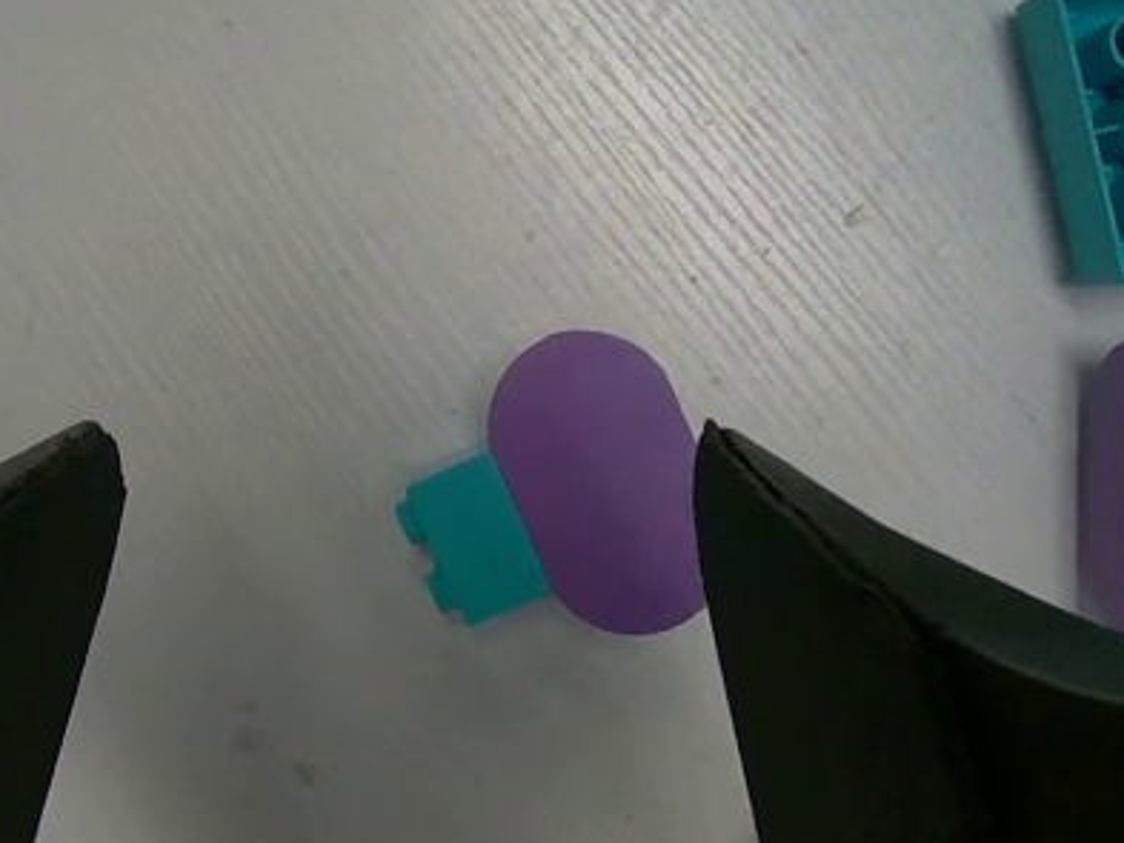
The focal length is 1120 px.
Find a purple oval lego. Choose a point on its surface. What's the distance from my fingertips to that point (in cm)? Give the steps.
Where the fingertips would meet: at (405, 453), depth ≈ 14.9 cm
Purple oval lego: at (587, 424), depth ≈ 22.5 cm
Ahead = object depth - fingertip depth = 22.5 - 14.9 = 7.6 cm
Right of the fingertips ≈ 3.3 cm
Down from the fingertips ≈ 0.3 cm
Distance = √(ahead² + right² + down²) = √(7.6² + 3.3² + 0.3²) = 8.3 cm
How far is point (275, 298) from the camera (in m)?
0.26
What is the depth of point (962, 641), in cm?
8.0
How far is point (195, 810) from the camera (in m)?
0.26
